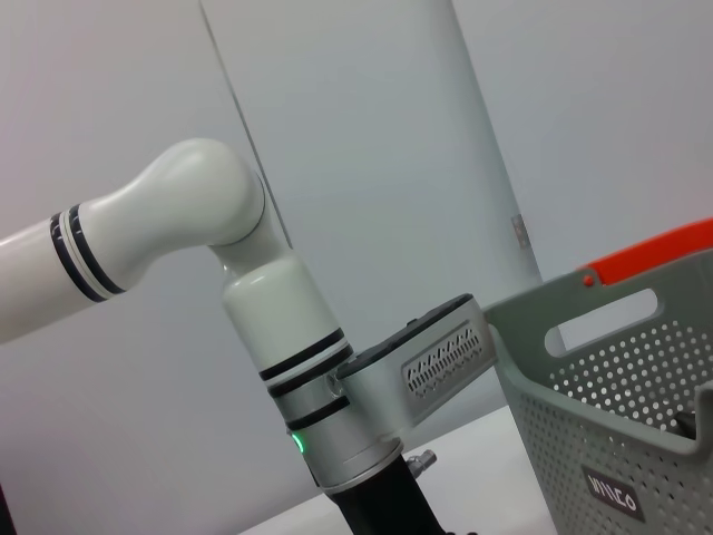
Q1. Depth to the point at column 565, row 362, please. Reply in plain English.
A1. The depth is 58.4cm.

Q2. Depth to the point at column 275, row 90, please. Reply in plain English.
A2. The depth is 81.3cm.

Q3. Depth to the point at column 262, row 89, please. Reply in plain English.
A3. The depth is 80.9cm.

